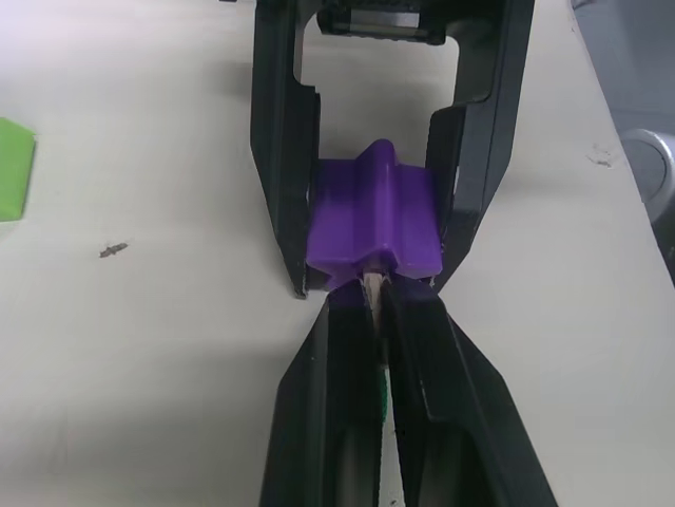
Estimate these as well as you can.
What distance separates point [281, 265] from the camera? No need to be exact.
11 cm
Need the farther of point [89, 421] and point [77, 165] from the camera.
Point [77, 165]
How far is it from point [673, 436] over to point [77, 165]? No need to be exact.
17 cm
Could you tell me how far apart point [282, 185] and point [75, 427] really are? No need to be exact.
7 cm
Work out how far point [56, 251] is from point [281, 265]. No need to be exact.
6 cm
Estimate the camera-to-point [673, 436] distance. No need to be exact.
10 cm
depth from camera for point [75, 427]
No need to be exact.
9 cm
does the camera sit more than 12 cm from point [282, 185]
No
